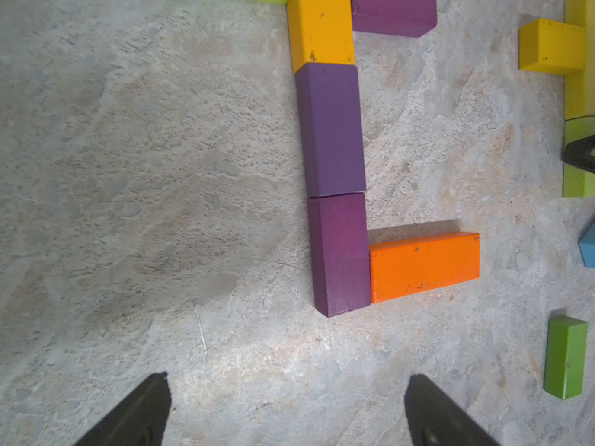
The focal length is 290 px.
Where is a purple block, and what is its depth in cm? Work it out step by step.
Position in the image: (331, 127)
Edges: (301, 131), (361, 125)
Size in pixels = sqrt((361 - 301)^2 + (131 - 125)^2) = 60 px
True size: about 3.1 cm
Distance = focal length * true size / size in pixels = 290 * 3.1 / 60 = 15.0 cm
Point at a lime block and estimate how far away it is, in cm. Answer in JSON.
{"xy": [581, 129], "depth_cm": 23.0}
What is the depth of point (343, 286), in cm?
15.0
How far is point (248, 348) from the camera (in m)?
0.15
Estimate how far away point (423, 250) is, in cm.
16.9
